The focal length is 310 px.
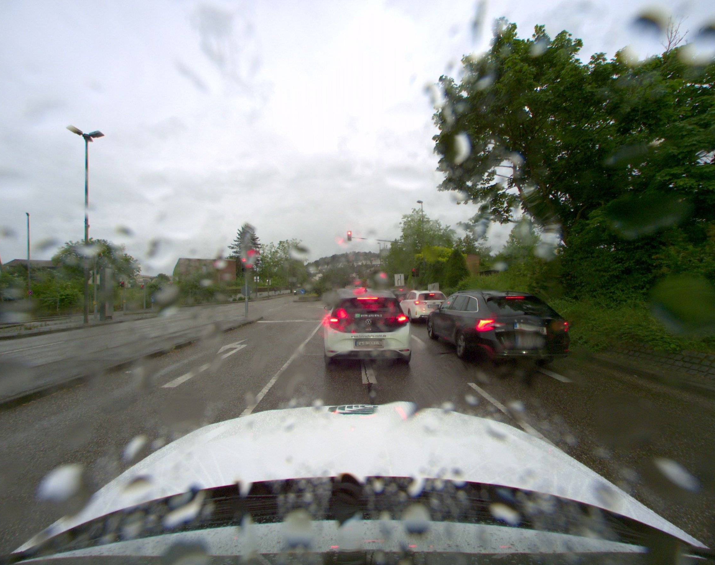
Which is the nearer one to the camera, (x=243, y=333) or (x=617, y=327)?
(x=617, y=327)

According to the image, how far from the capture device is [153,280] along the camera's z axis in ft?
123

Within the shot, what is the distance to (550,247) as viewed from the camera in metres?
11.3

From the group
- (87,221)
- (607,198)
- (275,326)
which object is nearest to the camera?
(607,198)

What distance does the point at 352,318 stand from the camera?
231 inches

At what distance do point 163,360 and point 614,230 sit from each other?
1228cm

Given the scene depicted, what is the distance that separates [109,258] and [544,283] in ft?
271

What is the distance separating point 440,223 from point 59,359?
56.9 meters

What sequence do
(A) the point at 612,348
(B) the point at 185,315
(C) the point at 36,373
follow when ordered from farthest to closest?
(B) the point at 185,315
(A) the point at 612,348
(C) the point at 36,373

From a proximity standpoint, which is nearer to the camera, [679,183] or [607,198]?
[679,183]

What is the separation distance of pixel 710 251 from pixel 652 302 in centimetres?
157

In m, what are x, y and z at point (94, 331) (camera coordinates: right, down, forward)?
(-11.47, 2.10, 13.06)

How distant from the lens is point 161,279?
38.1m

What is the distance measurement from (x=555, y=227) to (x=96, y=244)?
82999mm

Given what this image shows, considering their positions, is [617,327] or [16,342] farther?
[16,342]

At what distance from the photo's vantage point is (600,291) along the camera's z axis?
8.80 meters

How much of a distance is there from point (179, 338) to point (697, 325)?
12.1m

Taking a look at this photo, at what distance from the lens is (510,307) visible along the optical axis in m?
5.62

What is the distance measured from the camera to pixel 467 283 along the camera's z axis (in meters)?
21.5

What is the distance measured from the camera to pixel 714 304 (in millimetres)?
6440

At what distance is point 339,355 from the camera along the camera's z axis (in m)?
5.71

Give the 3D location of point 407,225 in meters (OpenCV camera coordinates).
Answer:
(9.20, -10.32, 57.79)

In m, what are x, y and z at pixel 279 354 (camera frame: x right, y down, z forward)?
(-1.88, 1.69, 7.28)
